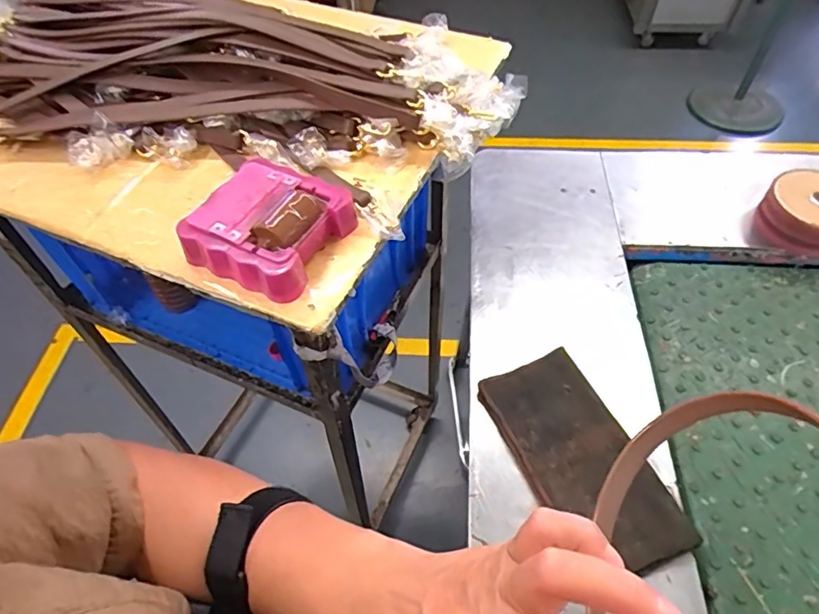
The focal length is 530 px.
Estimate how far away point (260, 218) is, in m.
0.417
